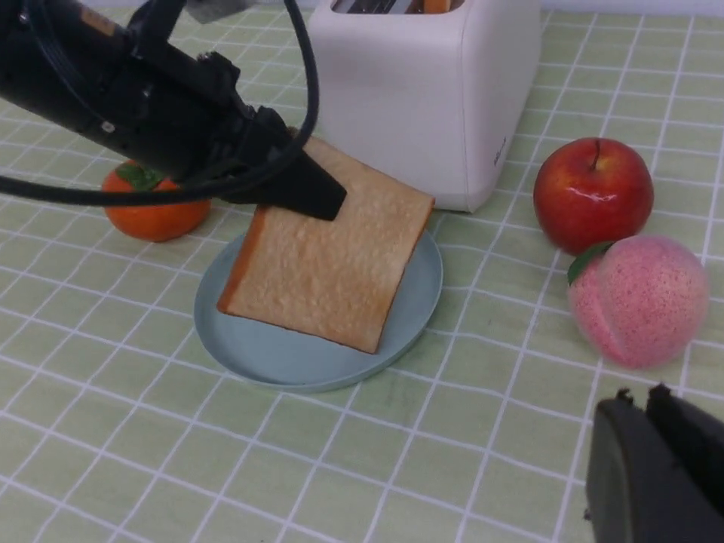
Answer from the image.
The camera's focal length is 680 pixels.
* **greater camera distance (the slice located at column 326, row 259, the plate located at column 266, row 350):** plate
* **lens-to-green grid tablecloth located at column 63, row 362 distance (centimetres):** 53.3
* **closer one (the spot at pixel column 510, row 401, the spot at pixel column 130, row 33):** spot at pixel column 130, row 33
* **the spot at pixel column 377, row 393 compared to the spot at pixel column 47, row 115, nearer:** spot at pixel column 47, row 115
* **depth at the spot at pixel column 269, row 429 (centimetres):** 45.4
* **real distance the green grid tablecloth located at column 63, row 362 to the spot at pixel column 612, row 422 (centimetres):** 51.2
